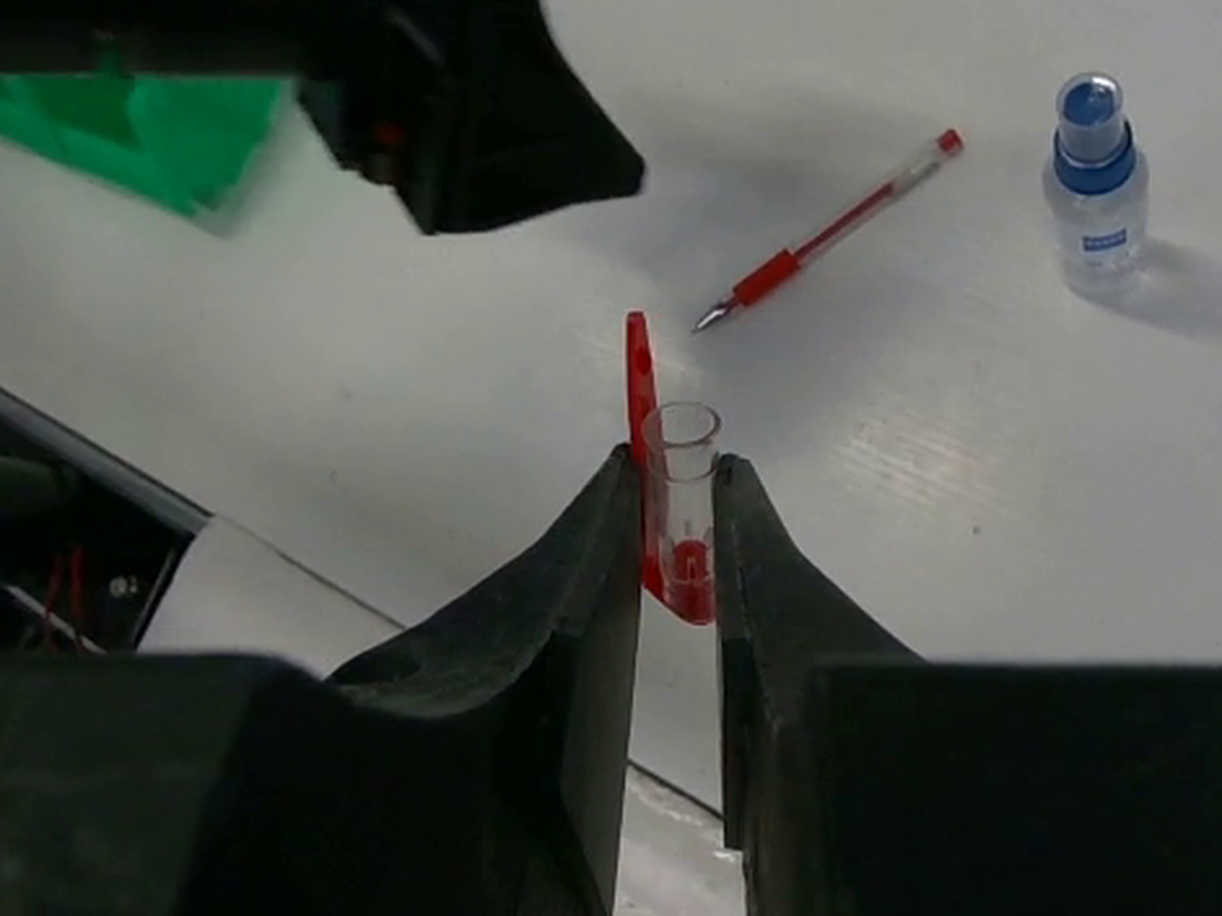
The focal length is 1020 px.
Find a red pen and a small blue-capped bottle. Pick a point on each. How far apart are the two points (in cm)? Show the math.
Red pen: at (790, 263), depth: about 43.0 cm
Small blue-capped bottle: at (1096, 180), depth: about 29.8 cm
Offset across the image: about 8.2 cm
Depth offset = 43.0 - 29.8 = 13.2 cm
Total distance = sqrt(offset across the image^2 + depth offset^2) = sqrt(8.2^2 + 13.2^2) = 15.5 cm
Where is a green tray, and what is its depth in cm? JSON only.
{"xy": [167, 138], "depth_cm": 52.0}
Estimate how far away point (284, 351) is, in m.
0.53
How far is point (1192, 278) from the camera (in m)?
0.38
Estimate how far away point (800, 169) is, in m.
0.45
